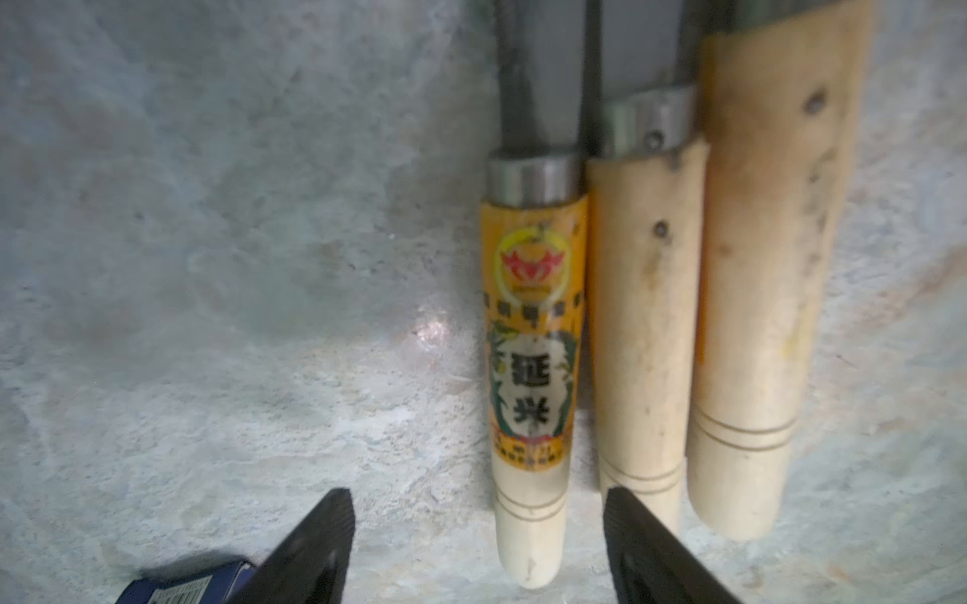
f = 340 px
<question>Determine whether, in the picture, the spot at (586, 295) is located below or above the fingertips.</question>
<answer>above</answer>
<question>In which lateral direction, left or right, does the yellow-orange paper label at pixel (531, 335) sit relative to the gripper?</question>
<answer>right</answer>
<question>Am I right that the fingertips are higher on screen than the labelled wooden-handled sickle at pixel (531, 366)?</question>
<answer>no</answer>
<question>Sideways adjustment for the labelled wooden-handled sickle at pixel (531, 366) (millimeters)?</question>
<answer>right 11 millimeters</answer>
